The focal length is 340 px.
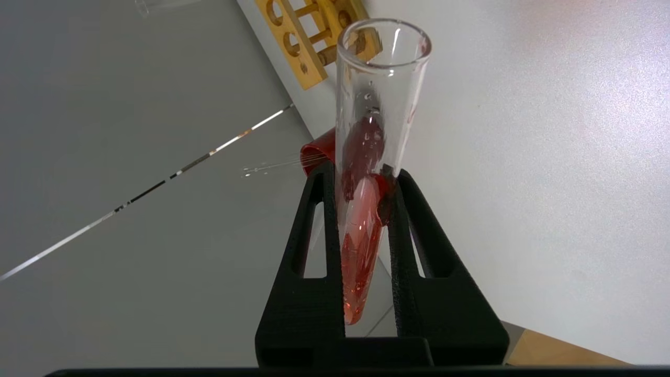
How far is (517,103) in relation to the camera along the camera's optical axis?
10.97 inches

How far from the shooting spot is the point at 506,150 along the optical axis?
311 millimetres

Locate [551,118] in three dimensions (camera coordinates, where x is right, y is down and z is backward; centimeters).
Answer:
(17.5, -5.3, -26.6)

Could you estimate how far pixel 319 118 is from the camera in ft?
1.656

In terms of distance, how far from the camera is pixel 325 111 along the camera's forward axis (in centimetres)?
48.2

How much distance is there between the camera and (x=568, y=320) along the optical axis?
37.6 centimetres

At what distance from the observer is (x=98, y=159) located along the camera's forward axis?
0.407m

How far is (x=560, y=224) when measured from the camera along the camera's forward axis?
0.315 metres

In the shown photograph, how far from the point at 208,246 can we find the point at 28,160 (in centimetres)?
22.4

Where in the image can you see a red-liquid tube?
(366, 173)

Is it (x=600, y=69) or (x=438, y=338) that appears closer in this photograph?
(x=438, y=338)

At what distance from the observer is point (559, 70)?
9.55 inches

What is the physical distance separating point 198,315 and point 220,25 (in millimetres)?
409

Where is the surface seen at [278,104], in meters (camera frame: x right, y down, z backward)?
(-0.083, -0.127, -0.528)

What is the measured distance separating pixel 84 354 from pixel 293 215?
31.4 cm

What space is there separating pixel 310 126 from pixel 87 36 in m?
0.304

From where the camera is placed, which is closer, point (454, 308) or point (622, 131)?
point (454, 308)

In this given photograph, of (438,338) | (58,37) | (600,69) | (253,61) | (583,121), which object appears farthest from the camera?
(253,61)
